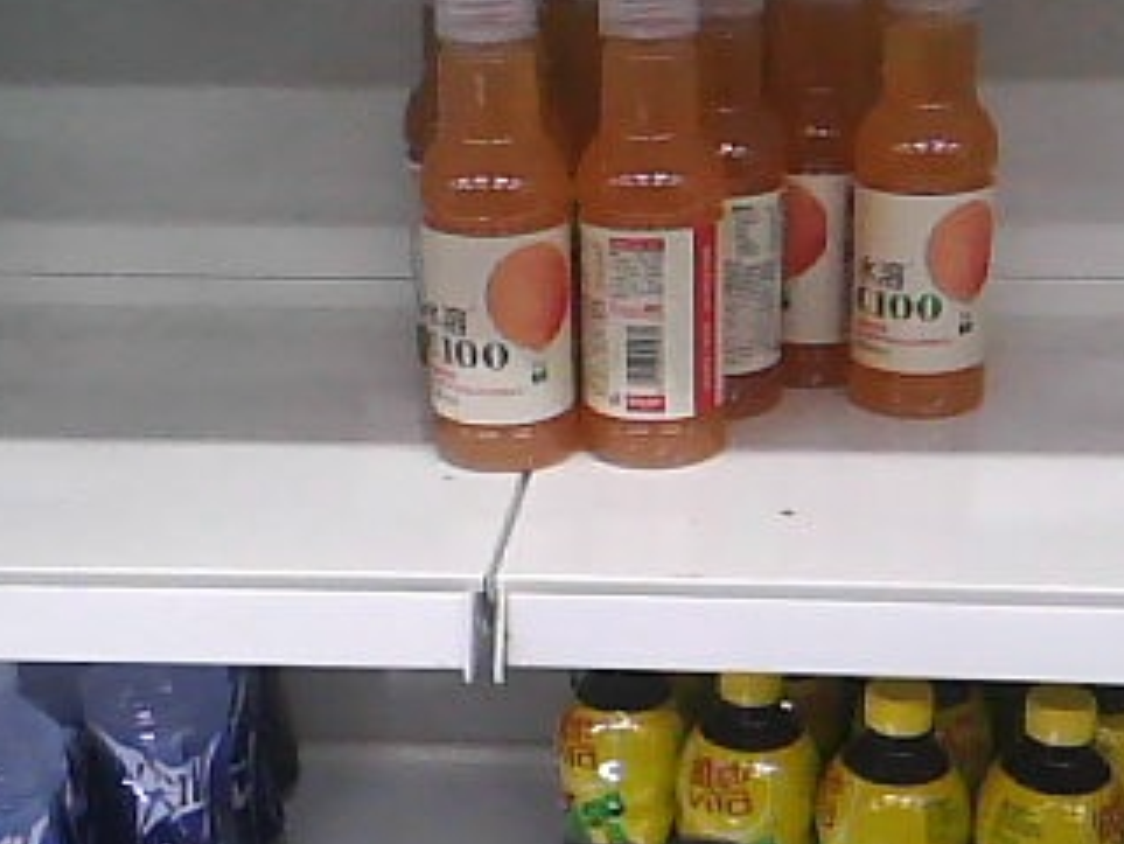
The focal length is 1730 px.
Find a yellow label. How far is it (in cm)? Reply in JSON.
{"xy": [744, 800], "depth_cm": 78.0}
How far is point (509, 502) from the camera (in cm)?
71.4
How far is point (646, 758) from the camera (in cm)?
80.7
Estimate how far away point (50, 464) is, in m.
0.756
